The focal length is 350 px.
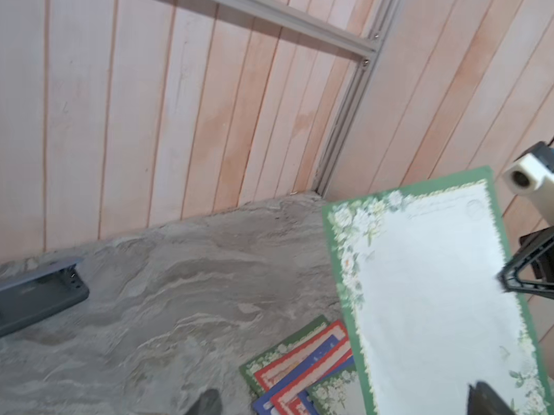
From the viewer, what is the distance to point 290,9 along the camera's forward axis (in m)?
0.584

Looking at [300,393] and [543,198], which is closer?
[543,198]

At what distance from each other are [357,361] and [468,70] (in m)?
0.651

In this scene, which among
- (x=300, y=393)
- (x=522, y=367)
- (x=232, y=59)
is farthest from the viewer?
(x=232, y=59)

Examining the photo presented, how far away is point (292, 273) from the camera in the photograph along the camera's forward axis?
0.635 metres

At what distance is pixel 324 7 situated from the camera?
2.161 feet

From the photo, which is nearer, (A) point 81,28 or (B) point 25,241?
(A) point 81,28

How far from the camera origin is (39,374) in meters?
0.410

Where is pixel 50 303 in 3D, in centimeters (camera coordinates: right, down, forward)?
(-25.1, 10.3, 46.4)

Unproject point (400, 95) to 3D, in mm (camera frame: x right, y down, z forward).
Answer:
(292, -246, 777)

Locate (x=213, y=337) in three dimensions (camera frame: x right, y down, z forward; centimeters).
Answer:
(-7.7, 16.1, 49.0)

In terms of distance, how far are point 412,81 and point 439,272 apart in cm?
59.8

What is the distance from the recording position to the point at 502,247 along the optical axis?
283 millimetres

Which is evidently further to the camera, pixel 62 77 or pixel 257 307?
pixel 257 307

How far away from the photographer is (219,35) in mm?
559

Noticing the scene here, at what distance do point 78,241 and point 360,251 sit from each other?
1.498 feet

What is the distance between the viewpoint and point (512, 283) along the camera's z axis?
0.277 meters

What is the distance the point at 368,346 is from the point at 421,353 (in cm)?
4.4

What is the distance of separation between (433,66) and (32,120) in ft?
2.284

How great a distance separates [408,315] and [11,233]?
49.8 cm

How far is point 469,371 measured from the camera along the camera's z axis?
264mm

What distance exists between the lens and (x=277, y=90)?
0.691 meters

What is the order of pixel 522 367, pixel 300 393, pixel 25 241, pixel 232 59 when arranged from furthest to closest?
pixel 232 59 > pixel 25 241 > pixel 300 393 > pixel 522 367
